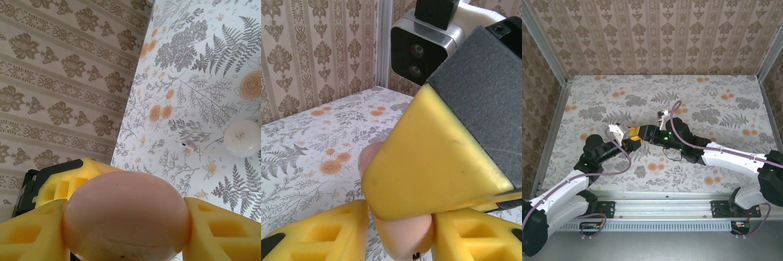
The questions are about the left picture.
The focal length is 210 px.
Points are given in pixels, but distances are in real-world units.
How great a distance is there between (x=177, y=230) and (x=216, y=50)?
36.8 centimetres

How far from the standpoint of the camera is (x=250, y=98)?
0.297 m

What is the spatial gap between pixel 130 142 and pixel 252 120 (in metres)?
0.299

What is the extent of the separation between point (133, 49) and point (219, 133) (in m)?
0.473

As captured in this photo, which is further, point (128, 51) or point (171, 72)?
point (128, 51)

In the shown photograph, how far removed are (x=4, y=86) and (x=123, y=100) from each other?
0.341 metres

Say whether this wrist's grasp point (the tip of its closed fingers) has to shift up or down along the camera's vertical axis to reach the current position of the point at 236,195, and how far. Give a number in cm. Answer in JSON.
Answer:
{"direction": "down", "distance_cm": 5.0}

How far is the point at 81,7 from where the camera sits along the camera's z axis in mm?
600

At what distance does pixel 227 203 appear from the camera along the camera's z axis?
28.6 cm

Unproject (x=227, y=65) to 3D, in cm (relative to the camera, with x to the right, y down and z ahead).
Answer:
(15.5, -10.4, 34.2)

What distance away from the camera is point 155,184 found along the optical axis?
7.5cm

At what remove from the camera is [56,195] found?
11.5cm

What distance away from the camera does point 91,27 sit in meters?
0.619

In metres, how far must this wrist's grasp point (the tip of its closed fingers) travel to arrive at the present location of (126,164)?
0.438

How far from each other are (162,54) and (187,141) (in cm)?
24.2

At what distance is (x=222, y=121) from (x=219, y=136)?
0.89 inches

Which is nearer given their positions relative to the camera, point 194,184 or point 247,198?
point 247,198

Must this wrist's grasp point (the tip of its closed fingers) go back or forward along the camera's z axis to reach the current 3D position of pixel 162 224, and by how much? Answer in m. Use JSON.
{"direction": "back", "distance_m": 0.023}

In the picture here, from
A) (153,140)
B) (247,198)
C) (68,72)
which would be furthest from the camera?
(68,72)

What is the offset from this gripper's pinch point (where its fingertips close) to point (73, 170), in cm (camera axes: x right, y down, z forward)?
(-2.9, -1.3, 2.4)

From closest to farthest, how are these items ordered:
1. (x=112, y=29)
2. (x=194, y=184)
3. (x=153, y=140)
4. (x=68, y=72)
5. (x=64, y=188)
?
(x=64, y=188) → (x=194, y=184) → (x=153, y=140) → (x=68, y=72) → (x=112, y=29)

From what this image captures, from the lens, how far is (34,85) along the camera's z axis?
55.7 centimetres

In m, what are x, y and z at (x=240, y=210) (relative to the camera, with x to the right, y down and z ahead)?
(0.139, 0.100, 0.271)

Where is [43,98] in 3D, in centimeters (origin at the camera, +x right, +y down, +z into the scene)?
(-23.9, -8.9, 57.0)

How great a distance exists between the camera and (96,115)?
25.60 inches

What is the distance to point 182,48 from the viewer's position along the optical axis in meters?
0.452
